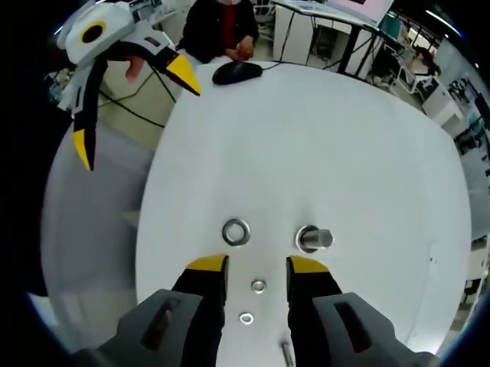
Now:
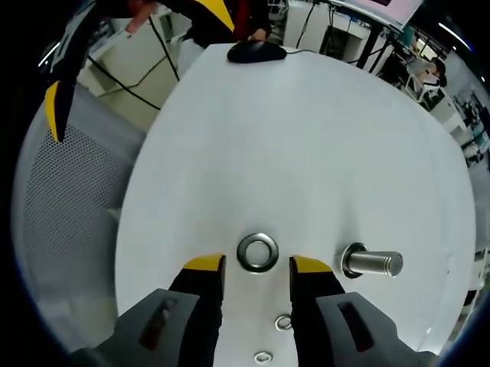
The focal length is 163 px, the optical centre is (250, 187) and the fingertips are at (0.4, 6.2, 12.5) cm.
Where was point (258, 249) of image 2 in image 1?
[235, 229]
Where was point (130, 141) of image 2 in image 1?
[140, 158]
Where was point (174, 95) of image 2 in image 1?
[172, 117]
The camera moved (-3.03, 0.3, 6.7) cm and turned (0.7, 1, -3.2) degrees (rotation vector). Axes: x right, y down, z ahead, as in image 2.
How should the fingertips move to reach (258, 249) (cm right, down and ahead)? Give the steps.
Match in image 1: (235, 229)
Lens distortion: too large to triangulate
Depth ~ 13.2 cm
Right of the camera ~ 0.7 cm
Down from the camera ~ 5.4 cm
From the fingertips = (right, down, depth) - fingertips = (0.7, 5.4, 13.2) - (0.4, 6.2, 12.5) = (0.3, -0.8, 0.7) cm
Between the fingers? maybe
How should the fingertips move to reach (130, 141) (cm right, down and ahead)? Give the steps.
Match in image 1: (140, 158)
Lens distortion: too large to triangulate
Depth ~ 16.3 cm
Right of the camera ~ -15.6 cm
Down from the camera ~ -5.9 cm
From the fingertips = (right, down, depth) - fingertips = (-15.6, -5.9, 16.3) - (0.4, 6.2, 12.5) = (-16.0, -12.1, 3.8) cm
Between the fingers? no
